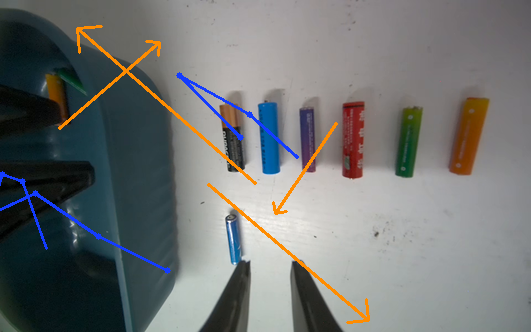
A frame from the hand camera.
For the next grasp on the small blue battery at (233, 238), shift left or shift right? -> left
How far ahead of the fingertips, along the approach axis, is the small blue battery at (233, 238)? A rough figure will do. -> 6cm
